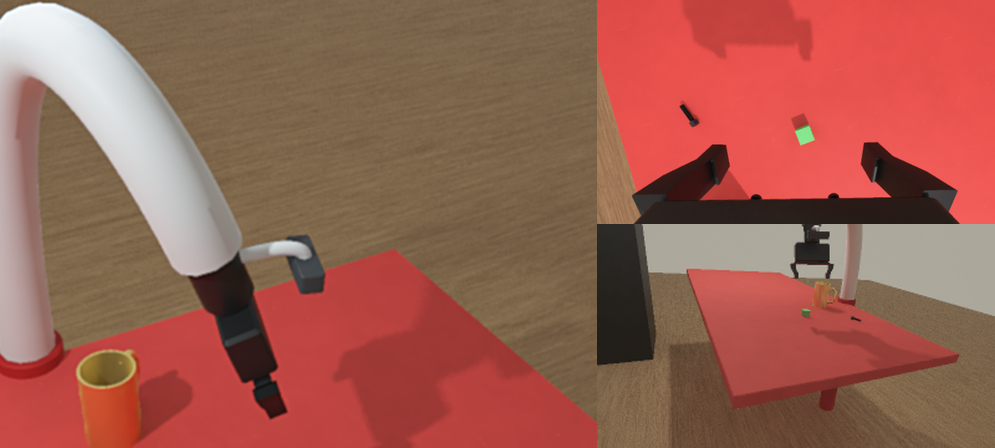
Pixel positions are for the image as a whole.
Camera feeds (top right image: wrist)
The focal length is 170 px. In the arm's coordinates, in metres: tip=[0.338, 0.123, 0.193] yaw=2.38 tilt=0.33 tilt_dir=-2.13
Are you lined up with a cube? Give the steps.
Cube: at (804, 134)
Where the gripper would land: (800, 131)
Offset right in the image ≈ 0.006 m
Offset up in the image ≈ -0.005 m
Image right, in the arm's axes = (cos(yaw), sin(yaw)) = (cos(2.38), sin(2.38)) = (-0.724, 0.690)
Image up, in the arm's axes = (-sin(yaw), cos(yaw)) = (-0.690, -0.724)
Move = offset right * image right + offset up * image up = 0.006 * (-0.724, 0.690) + (-0.005) * (-0.690, -0.724) = (-0.001, 0.008) m
Target = tip + move = (0.338, 0.123) + (-0.001, 0.008) = (0.337, 0.131) m
Distance to move = sqrt((-0.001)^2 + 0.008^2) = 0.008 m
Lined up (within 0.02 m)? 0.008 < 0.02, so yes
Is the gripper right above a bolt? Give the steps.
Bolt: at (689, 116)
Where the gripper would land: (800, 131)
Offset right in the image ≈ -0.184 m
Offset up in the image ≈ 0.022 m
Image right, in the arm's axes = (cos(yaw), sin(yaw)) = (cos(2.38), sin(2.38)) = (-0.724, 0.690)
Image up, in the arm's axes = (-sin(yaw), cos(yaw)) = (-0.690, -0.724)
Move = offset right * image right + offset up * image up = -0.184 * (-0.724, 0.690) + 0.022 * (-0.690, -0.724) = (0.118, -0.143) m
Target = tip + move = (0.338, 0.123) + (0.118, -0.143) = (0.456, -0.020) m
Distance to move = sqrt(0.118^2 + (-0.143)^2) = 0.185 m
Lined up (within 0.02 m)? 0.185 >= 0.02, so no
